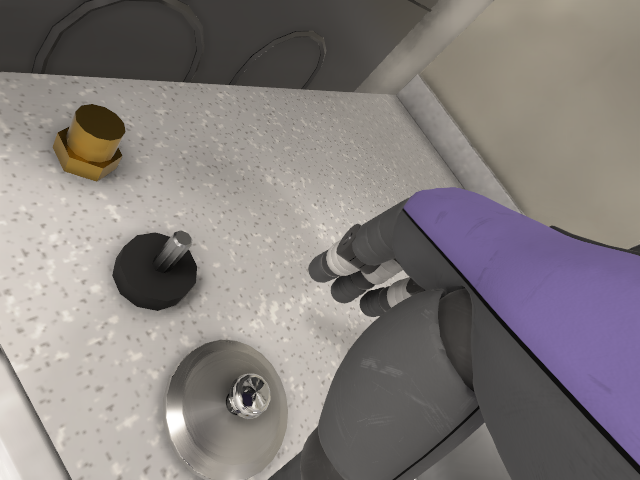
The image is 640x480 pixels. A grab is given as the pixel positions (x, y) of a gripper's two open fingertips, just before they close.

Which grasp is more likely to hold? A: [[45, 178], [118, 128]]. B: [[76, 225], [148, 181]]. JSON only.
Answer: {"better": "A", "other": "misses"}

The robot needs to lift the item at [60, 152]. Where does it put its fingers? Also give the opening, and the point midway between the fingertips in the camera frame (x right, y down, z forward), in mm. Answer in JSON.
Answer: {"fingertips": [[30, 128], [136, 172]], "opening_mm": 53, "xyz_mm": [-127, -48, 222]}

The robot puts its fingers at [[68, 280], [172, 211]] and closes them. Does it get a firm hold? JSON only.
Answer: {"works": false, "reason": "slips"}

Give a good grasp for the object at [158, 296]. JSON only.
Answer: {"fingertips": [[106, 230], [207, 302]]}

